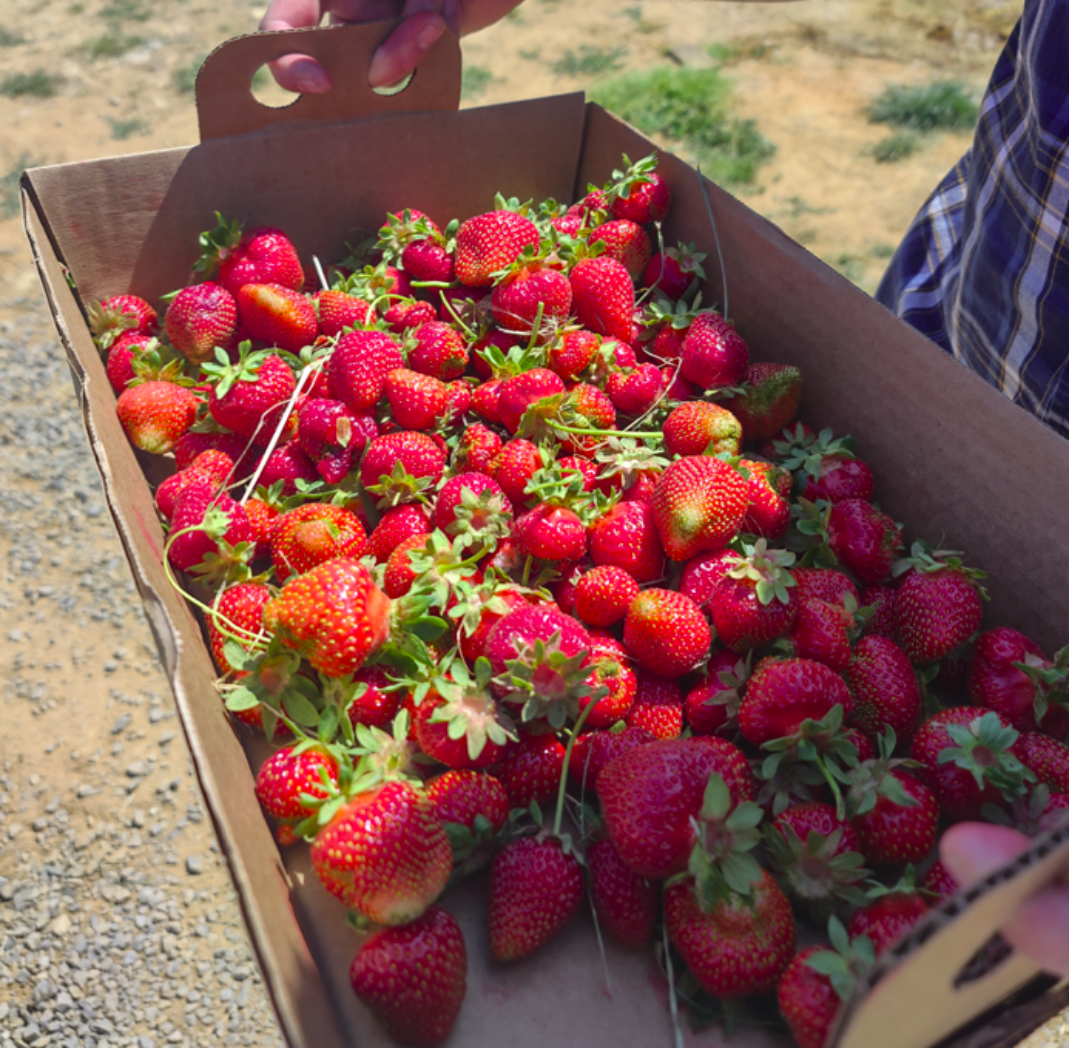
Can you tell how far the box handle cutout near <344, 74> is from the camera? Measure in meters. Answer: Looks like 0.535 meters.
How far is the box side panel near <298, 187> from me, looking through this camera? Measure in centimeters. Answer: 54.8 centimeters or so.
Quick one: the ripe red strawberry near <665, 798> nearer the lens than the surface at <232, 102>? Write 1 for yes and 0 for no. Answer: 1
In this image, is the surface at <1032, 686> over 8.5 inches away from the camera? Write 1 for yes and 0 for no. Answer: 1
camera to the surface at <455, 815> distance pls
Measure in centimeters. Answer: I'd estimate 38.5 centimeters.
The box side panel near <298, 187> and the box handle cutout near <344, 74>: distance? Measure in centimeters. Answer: Close to 5.4 centimeters.
